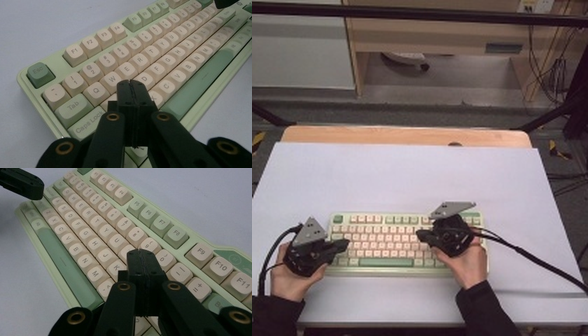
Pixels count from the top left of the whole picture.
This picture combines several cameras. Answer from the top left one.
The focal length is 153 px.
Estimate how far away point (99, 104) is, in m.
0.132
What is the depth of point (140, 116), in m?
0.074
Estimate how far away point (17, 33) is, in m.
0.215
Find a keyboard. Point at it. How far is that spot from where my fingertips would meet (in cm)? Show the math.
Where the fingertips would meet: at (126, 94), depth ≈ 11.4 cm
Keyboard: at (146, 60), depth ≈ 15.8 cm
Ahead = object depth − fingertip depth = 15.8 − 11.4 = 4.4 cm
Right of the fingertips ≈ 2.5 cm
Down from the fingertips ≈ -3.3 cm
Straight-line distance = √(ahead² + right² + down²) = √(4.4² + 2.5² + (-3.3)²) = 6.0 cm
